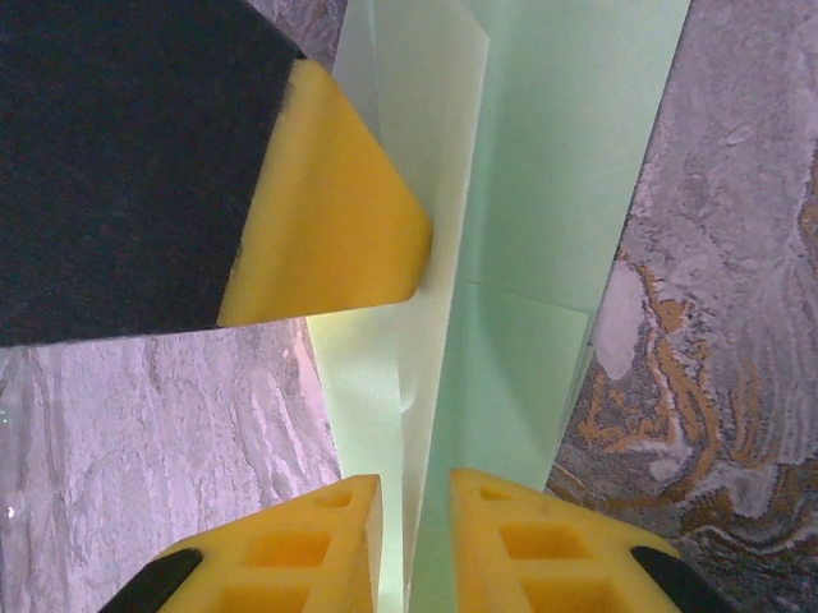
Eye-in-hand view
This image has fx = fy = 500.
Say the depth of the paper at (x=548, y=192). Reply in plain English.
The camera sees the paper at (x=548, y=192) at a depth of 10.3 centimeters.
